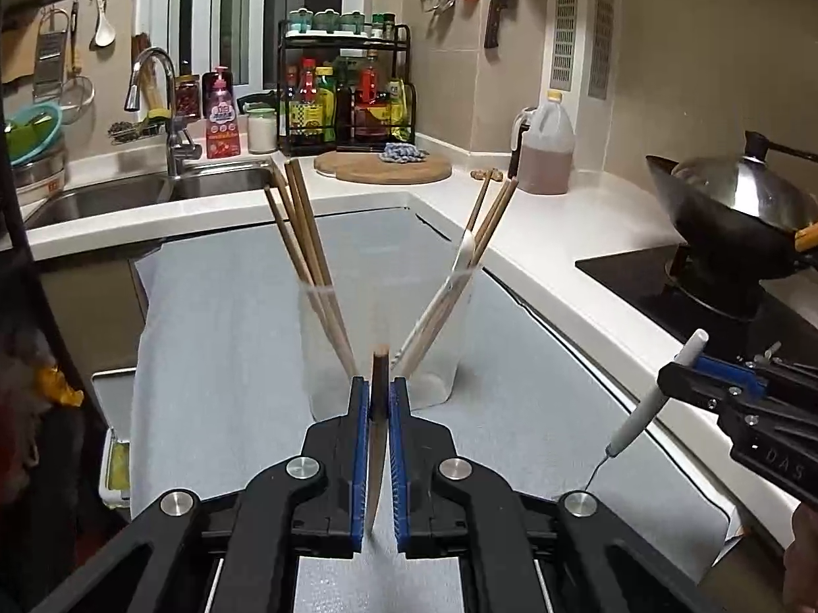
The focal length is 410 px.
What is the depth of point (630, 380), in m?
0.374
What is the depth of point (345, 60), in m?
1.129
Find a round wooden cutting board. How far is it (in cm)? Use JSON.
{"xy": [344, 166], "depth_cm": 92.8}
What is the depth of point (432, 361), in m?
0.364
